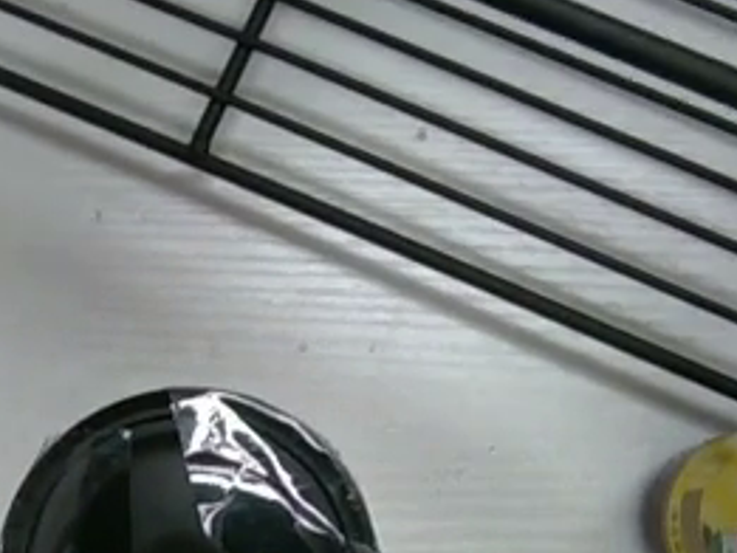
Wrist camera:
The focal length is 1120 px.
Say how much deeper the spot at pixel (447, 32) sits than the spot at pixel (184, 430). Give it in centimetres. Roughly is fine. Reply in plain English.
The camera's distance to the spot at pixel (447, 32) is greater than its distance to the spot at pixel (184, 430) by 15 centimeters.
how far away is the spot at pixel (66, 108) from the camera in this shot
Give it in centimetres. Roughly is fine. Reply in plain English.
The range from the camera to the spot at pixel (66, 108) is 30 centimeters.
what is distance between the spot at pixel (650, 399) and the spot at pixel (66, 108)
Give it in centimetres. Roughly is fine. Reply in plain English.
The spot at pixel (650, 399) and the spot at pixel (66, 108) are 17 centimeters apart.
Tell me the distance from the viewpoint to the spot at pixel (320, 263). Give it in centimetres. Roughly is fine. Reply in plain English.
Relative to the camera, the spot at pixel (320, 263) sits at a depth of 30 centimeters.
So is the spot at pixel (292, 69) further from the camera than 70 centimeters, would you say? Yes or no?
no
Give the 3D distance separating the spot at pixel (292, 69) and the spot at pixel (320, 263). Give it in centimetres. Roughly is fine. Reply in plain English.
The spot at pixel (292, 69) and the spot at pixel (320, 263) are 5 centimeters apart.
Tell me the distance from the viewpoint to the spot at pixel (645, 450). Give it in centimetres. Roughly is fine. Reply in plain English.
The spot at pixel (645, 450) appears at a camera distance of 30 centimeters.
